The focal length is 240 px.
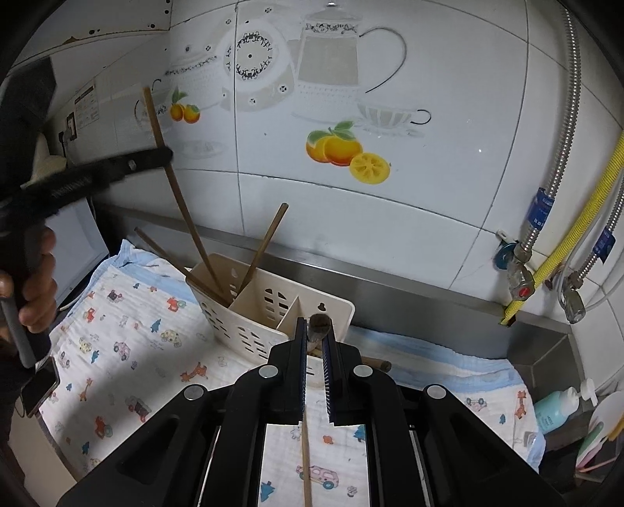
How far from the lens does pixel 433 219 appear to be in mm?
262

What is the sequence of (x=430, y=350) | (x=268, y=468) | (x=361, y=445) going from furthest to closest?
(x=430, y=350)
(x=361, y=445)
(x=268, y=468)

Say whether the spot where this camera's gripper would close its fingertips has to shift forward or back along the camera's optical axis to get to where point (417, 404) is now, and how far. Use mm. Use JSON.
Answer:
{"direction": "back", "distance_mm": 64}

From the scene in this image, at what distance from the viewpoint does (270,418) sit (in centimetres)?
6.5

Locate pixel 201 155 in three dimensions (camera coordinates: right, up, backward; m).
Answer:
(-0.165, 0.164, -0.306)

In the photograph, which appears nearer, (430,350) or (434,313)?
(434,313)

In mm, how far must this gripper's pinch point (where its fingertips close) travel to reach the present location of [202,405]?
78

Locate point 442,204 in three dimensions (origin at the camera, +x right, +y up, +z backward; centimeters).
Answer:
(15.4, 7.2, -24.6)

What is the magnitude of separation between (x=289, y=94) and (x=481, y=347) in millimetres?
483

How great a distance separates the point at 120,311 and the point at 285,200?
1.315ft

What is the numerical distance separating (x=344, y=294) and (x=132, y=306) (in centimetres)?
41.4

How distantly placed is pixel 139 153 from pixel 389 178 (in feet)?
0.811

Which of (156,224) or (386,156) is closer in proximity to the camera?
(386,156)

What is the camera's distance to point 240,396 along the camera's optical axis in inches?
2.54

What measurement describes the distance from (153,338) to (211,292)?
0.596 ft

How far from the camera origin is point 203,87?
23.2cm

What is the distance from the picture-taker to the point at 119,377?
273 millimetres

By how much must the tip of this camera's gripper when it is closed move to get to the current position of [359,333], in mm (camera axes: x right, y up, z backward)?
(78, -74, -246)

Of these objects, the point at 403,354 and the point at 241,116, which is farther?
the point at 403,354

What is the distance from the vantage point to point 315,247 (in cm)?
35.0

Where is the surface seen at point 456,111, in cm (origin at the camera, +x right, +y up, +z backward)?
(14.8, 15.7, -17.4)

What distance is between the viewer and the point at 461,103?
16.6 cm

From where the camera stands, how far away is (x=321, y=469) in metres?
0.223

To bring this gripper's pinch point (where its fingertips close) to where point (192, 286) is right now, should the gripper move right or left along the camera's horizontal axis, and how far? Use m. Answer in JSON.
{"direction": "left", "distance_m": 0.142}

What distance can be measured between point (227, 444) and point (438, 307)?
335 mm

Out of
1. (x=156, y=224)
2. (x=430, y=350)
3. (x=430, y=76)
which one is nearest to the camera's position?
(x=430, y=76)

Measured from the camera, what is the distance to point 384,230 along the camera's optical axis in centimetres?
29.6
